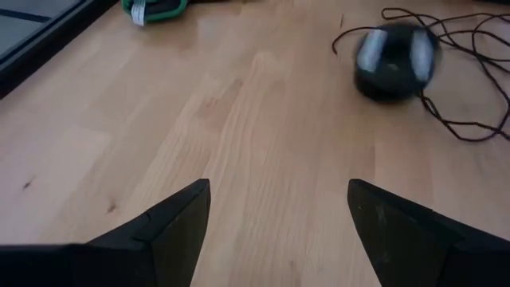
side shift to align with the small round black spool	11.0 cm to the right
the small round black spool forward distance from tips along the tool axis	14.5 cm
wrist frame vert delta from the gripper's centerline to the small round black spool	5.7 cm up
